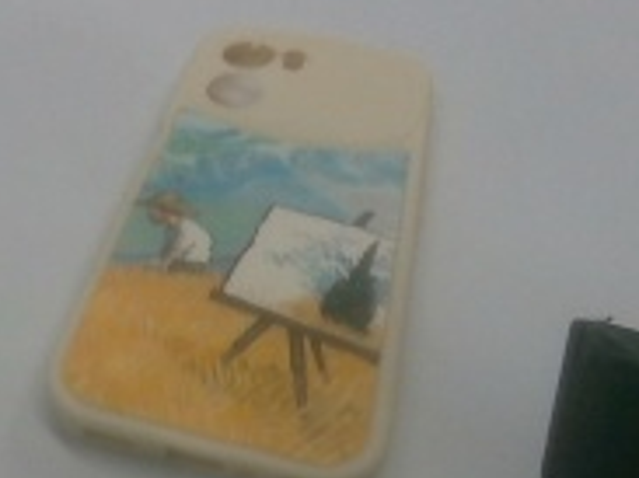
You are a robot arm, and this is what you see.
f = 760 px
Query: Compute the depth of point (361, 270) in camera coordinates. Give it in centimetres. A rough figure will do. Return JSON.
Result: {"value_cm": 20}
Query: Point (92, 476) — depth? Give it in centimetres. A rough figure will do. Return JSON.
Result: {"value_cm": 16}
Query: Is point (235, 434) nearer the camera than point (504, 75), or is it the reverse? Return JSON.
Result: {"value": "point (235, 434)"}
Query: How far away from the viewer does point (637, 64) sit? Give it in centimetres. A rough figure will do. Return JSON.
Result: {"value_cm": 31}
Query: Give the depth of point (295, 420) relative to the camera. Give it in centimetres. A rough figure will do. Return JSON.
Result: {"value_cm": 17}
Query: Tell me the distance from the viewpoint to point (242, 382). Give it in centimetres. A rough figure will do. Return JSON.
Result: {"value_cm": 17}
